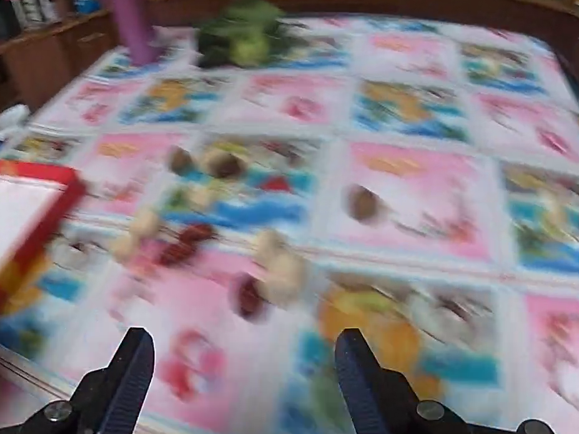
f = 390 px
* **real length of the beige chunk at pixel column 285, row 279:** 3.2 cm
